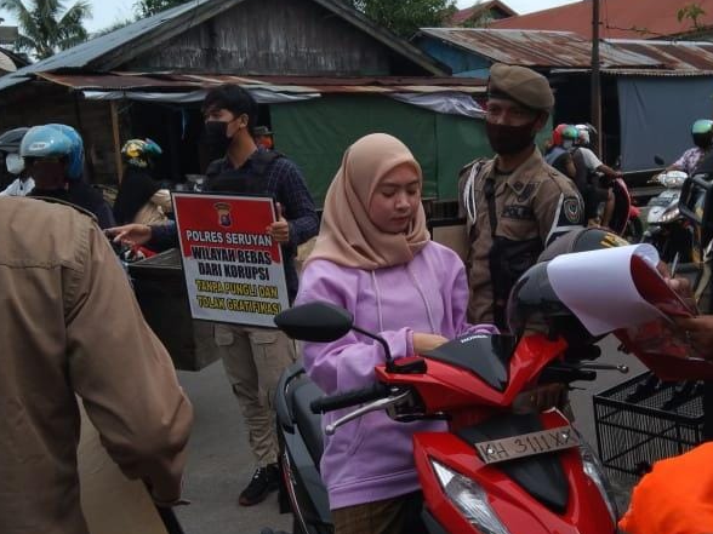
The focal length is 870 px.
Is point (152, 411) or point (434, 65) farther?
point (434, 65)

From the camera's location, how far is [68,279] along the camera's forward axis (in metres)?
1.54

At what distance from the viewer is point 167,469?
1631mm

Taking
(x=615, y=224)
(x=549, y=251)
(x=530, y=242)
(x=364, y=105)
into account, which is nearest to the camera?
(x=549, y=251)

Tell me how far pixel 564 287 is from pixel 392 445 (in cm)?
86

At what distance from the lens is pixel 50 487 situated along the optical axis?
1.61 m

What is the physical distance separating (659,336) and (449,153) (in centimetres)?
1424

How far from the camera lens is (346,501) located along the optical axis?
238 cm

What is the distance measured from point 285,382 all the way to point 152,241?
2.05 metres

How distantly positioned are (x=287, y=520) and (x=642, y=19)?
20.2m

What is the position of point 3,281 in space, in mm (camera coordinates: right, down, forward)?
(-583, 22, 1501)

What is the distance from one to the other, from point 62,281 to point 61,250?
54 millimetres

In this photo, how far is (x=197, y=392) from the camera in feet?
21.0

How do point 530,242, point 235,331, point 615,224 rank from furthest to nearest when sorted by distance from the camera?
point 615,224, point 235,331, point 530,242

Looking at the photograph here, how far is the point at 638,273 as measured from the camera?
1.62 meters

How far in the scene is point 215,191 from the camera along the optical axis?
14.4 ft

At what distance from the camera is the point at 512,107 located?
3.38 metres

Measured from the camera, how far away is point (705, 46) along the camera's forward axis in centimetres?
2232

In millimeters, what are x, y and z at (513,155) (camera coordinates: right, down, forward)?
(633, -449, 3462)

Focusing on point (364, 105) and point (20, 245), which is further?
point (364, 105)

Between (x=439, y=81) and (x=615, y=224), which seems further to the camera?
(x=439, y=81)

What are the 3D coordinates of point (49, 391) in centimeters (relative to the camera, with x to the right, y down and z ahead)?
(-53, 22, 158)

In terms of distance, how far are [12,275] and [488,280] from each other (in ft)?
7.25
